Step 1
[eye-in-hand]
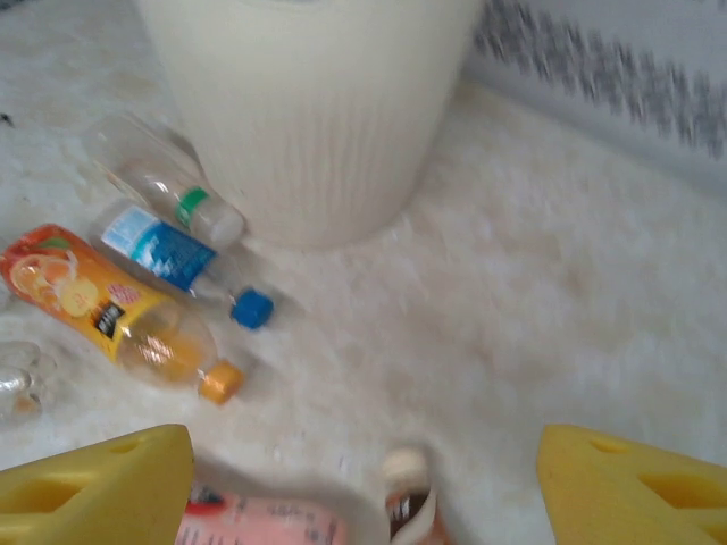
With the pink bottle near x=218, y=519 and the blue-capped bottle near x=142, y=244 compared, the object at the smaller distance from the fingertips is the pink bottle.
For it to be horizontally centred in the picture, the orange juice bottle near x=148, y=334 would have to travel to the right.
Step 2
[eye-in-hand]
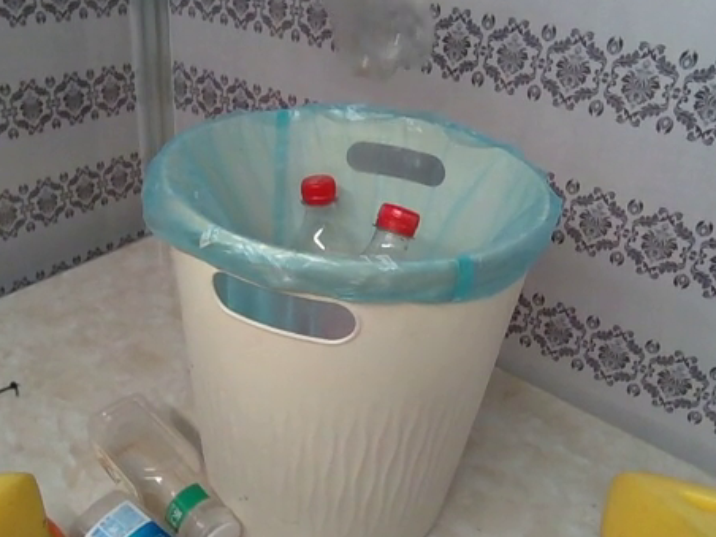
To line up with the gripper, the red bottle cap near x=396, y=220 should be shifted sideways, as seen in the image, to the left.
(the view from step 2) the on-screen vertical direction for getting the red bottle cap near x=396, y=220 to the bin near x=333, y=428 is down
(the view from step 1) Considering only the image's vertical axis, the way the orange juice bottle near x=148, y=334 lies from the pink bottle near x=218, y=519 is up.
